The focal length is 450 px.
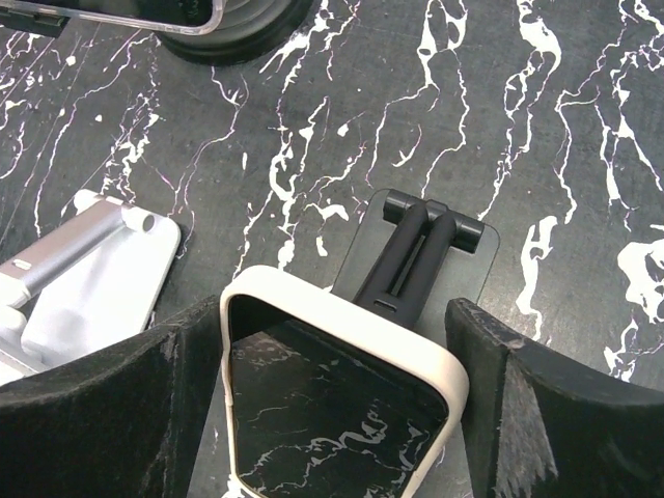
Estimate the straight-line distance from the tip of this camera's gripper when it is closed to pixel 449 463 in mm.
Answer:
121

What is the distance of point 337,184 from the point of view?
252 mm

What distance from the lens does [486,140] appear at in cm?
24.1

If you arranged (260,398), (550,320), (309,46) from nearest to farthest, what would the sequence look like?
(260,398), (550,320), (309,46)

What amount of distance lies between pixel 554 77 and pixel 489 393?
20.8cm

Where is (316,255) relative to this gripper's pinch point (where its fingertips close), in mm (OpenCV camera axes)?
(-9, -15, 97)

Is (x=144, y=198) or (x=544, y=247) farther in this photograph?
(x=144, y=198)

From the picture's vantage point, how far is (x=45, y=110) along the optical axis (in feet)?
0.978

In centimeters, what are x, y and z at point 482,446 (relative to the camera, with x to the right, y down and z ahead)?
(3.6, 4.8, 10.5)

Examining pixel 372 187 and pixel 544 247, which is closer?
pixel 544 247

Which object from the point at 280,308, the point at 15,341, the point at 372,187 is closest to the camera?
the point at 280,308

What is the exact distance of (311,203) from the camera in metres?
0.252

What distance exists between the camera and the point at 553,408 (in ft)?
0.223

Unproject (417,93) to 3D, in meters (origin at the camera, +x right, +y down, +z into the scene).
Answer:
(0.049, -0.088, 0.253)

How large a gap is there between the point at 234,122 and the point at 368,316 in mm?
192

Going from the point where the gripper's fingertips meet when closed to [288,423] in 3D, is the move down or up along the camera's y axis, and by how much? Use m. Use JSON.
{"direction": "down", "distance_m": 0.036}

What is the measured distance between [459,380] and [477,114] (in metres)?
0.179

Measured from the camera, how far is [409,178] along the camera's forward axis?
0.244 metres

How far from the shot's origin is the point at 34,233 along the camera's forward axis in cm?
28.2

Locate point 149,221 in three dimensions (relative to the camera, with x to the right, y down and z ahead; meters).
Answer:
(-0.097, -0.015, 0.246)

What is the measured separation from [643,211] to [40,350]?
0.329 metres

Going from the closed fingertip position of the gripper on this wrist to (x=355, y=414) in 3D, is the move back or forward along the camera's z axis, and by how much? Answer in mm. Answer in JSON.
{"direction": "back", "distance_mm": 22}

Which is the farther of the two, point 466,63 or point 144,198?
point 144,198

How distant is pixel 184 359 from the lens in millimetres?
113

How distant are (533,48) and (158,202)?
0.764ft

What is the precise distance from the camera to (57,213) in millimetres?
282

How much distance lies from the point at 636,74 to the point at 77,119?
33.0 cm
